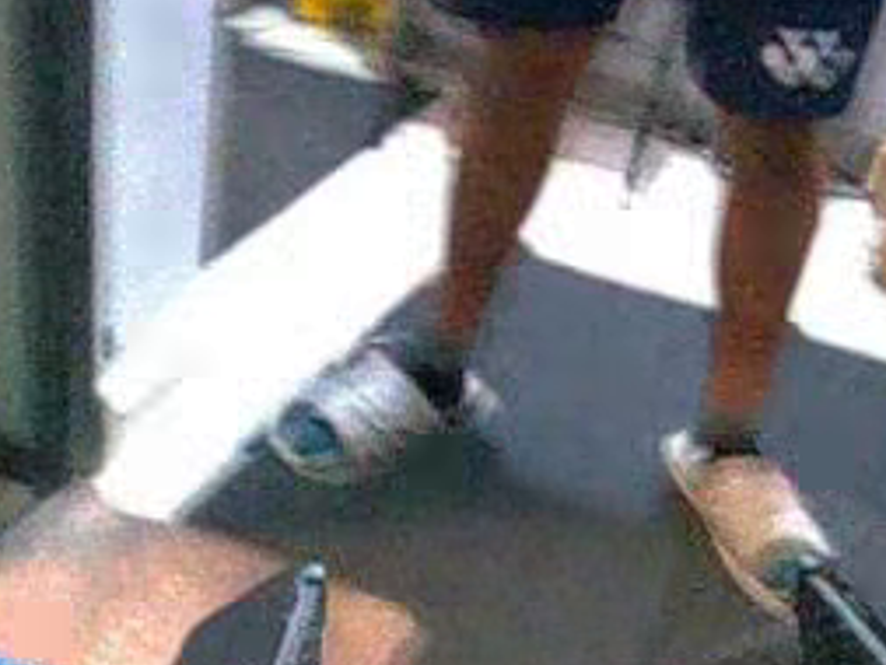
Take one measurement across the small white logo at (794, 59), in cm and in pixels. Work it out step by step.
Real size ~ 7.9 cm
Opposite edges: (761, 59), (856, 59)
Size in the image = 856 - 761 = 95 px
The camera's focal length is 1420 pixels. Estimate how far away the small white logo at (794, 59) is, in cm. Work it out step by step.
Distance from the camera = focal length * real size / size in the image = 1420 * 7.9 / 95 = 118.1 cm
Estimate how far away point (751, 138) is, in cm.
123.4
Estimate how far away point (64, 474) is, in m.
1.332
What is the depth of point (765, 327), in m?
1.350
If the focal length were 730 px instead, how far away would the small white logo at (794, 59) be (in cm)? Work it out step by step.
Distance from the camera = focal length * real size / size in the image = 730 * 7.9 / 95 = 60.7 cm
